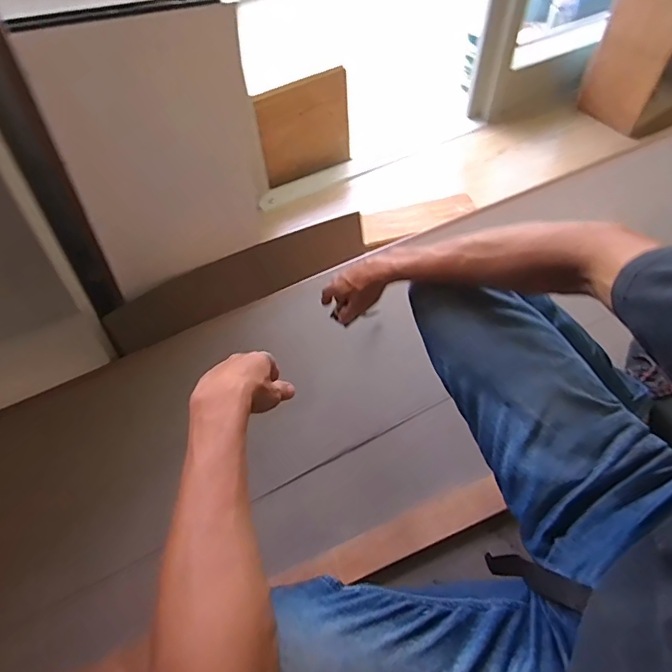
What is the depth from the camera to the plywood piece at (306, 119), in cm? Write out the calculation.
Opposite edges: (342, 67), (271, 187)
Real size parallel to the image plane: about 41.7 cm
Size in pixels = sqrt((342 - 271)^2 + (187 - 67)^2) = 139 px
Focal length: about 500 px
Distance from the camera = focal length * real size / size in pixels = 500 * 41.7 / 139 = 150.0 cm
